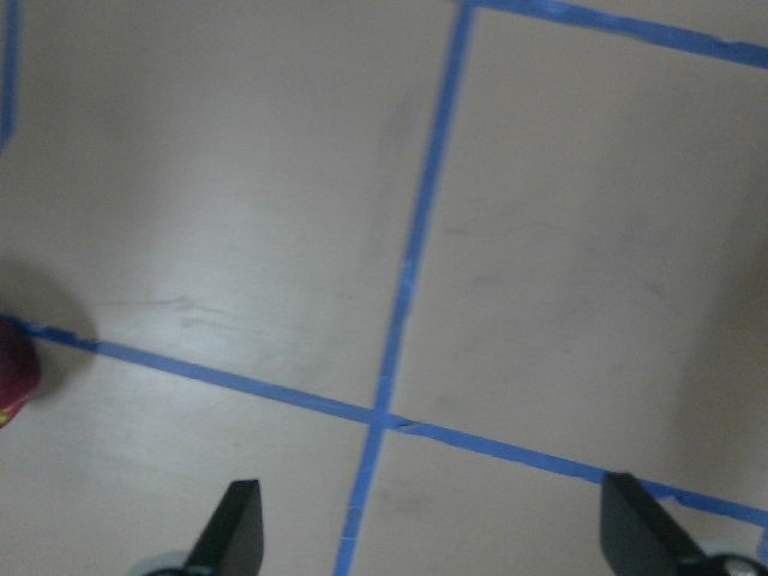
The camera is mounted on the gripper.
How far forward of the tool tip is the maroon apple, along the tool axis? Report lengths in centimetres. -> Roughly 16.7 cm.
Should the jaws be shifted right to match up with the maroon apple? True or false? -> False.
